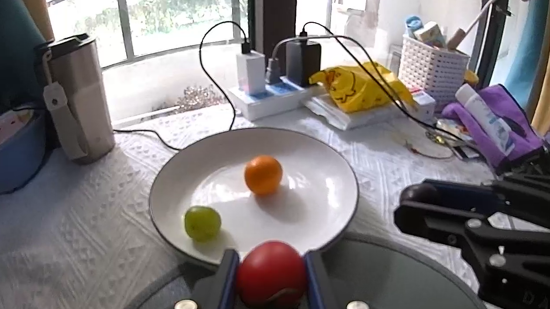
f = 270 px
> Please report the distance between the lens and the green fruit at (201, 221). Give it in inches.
About 7.6 in
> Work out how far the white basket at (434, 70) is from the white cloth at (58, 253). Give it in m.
About 0.550 m
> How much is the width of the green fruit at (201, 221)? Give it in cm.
About 2.8 cm
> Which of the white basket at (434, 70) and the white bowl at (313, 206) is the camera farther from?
The white basket
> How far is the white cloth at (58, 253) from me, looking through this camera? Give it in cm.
About 19.4 cm
